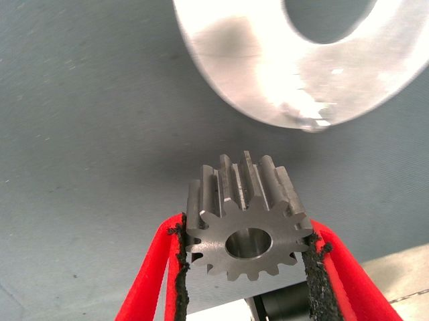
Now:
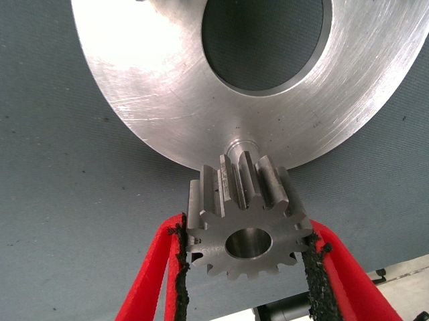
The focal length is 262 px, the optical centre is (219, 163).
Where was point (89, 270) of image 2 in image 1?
[119, 230]
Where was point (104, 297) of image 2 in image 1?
[127, 265]
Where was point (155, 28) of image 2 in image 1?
out of view
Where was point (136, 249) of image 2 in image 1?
[171, 207]
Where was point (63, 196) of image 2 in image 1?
[111, 138]
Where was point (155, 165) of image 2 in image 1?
[207, 111]
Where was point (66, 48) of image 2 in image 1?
out of view
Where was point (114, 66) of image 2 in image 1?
out of view
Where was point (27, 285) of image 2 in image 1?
[54, 244]
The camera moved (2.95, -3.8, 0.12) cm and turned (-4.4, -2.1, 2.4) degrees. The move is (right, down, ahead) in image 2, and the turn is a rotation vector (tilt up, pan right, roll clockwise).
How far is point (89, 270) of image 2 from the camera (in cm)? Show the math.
Same point in image 1: (119, 230)
Lens distortion: small
Corrected for the turn = (119, 230) rotated by (4.4, 2.1, -2.4) degrees = (134, 212)
Shift in y = 212 - 270 = -58 px
Pixels from centre = 212 - 163 = 49 px
Depth = (focal length × move down - pixels from centre × move ahead) / shift = (262 × (-3.8) - 49 × 0.12) / (-58) = (-995.6 - 5.88) / (-58) = -1001.48 / (-58) = 17.3 cm
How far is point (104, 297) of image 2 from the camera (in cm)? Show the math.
Same point in image 1: (127, 265)
Lens distortion: small
Corrected for the turn = (127, 265) rotated by (4.4, 2.1, -2.4) degrees = (144, 245)
Shift in y = 245 - 297 = -52 px
Pixels from centre = 245 - 163 = 82 px
Depth = (focal length × move down - pixels from centre × move ahead) / shift = (262 × (-3.8) - 82 × 0.12) / (-52) = (-995.6 - 9.84) / (-52) = -1005.44 / (-52) = 19.3 cm
